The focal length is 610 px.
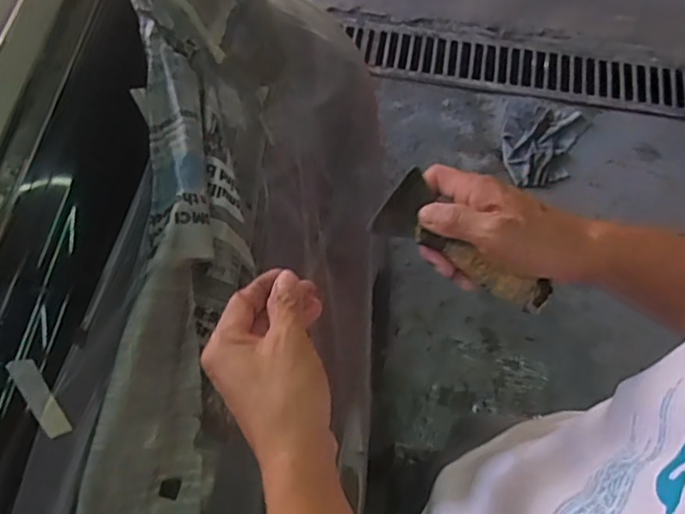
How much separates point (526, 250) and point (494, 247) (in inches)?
0.86

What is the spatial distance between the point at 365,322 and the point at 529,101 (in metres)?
1.712

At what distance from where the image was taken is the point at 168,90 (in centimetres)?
59.7

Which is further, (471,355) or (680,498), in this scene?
(471,355)

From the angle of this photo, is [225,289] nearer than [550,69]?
Yes

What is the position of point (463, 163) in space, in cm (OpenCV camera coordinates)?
(45.5, -35.0, 230.1)

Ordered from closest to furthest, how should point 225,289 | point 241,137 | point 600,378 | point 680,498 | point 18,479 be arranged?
point 680,498, point 18,479, point 225,289, point 241,137, point 600,378

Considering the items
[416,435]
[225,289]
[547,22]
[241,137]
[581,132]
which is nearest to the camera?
[225,289]

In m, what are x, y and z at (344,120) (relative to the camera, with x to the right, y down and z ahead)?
(0.003, -0.222, 0.997)

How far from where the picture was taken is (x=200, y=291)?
0.619m

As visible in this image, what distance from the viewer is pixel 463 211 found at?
17.17 inches

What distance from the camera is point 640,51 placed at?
250.1 centimetres

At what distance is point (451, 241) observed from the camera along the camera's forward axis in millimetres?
450

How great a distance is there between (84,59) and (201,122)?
0.398 ft

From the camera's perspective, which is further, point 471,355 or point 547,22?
point 547,22

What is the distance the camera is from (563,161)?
227.1 cm

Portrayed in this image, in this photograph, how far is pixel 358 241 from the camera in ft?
3.197

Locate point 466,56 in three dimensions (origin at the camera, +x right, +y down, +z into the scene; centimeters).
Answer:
(50.4, -81.3, 249.3)

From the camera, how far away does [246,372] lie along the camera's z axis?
0.375 meters

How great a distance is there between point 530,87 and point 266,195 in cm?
195.6

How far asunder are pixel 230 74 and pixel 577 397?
135.6 centimetres

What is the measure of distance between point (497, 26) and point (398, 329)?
4.716 ft

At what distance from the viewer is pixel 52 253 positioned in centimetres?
51.7
